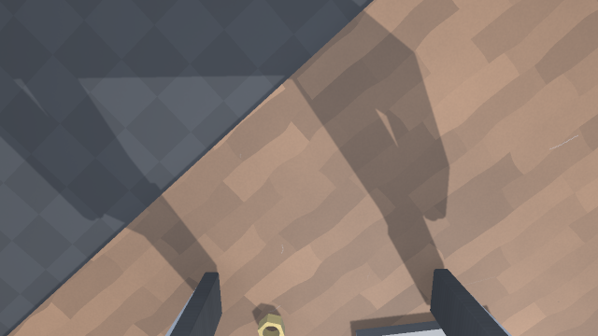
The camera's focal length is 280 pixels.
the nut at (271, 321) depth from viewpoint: 113 mm
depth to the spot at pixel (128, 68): 99 mm
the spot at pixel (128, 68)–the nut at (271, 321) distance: 109 mm
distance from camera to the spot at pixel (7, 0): 95 mm
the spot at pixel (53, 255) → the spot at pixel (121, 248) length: 29 mm
